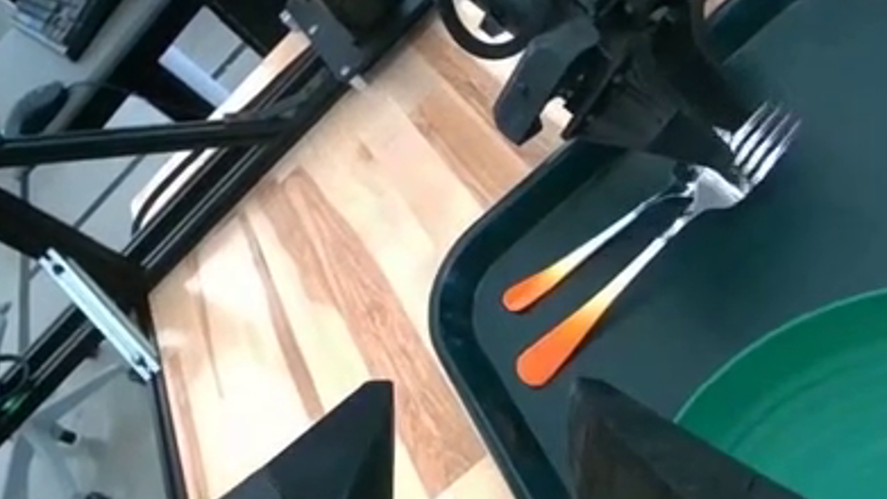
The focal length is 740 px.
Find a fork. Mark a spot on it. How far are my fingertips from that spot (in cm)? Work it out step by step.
Where the fingertips would meet: pixel (484, 415), depth ~ 10.9 cm
Fork: pixel (763, 137), depth ~ 42.3 cm
Ahead = object depth - fingertip depth = 42.3 - 10.9 = 31.4 cm
Right of the fingertips ~ 19.2 cm
Down from the fingertips ~ -10.7 cm
Distance = sqrt(ahead**2 + right**2 + down**2) = sqrt(31.4**2 + 19.2**2 + (-10.7)**2) = 38.3 cm
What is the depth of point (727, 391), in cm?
34.8
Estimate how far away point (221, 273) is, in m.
0.767
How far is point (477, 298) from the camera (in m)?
0.519
